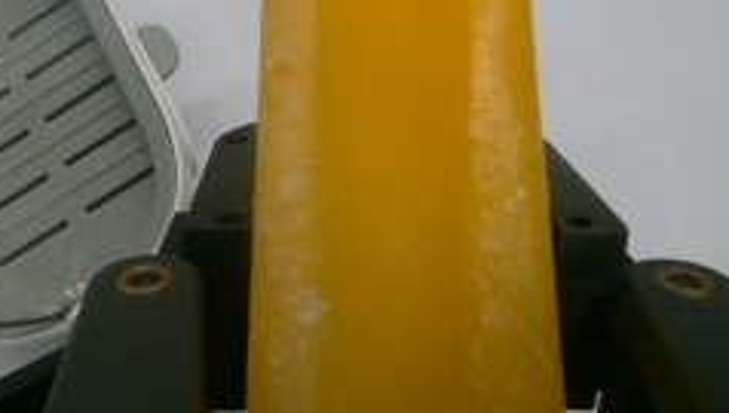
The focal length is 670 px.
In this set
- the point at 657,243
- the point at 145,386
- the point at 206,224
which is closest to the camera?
the point at 145,386

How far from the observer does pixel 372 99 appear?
0.077 m

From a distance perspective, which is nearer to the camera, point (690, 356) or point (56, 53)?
point (690, 356)

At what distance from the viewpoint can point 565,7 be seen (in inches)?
10.67

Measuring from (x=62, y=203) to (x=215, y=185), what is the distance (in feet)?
0.396

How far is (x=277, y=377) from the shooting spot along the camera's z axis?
0.071 m

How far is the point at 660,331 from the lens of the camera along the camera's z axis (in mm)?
70

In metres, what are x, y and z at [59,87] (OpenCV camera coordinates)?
(-0.094, -0.037, 0.200)

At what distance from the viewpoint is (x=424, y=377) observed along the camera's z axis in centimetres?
7.1

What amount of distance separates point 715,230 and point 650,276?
0.196 m

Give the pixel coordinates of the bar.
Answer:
(396, 56)

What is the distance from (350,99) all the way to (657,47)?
23.2 centimetres

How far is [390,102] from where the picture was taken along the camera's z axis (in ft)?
0.252

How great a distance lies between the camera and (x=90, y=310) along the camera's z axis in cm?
7.0

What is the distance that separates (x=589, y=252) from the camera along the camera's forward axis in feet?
0.270

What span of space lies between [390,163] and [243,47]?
191 mm

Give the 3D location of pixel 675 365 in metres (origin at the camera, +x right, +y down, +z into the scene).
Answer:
(0.030, 0.015, 0.065)

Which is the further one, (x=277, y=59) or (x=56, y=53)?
(x=56, y=53)
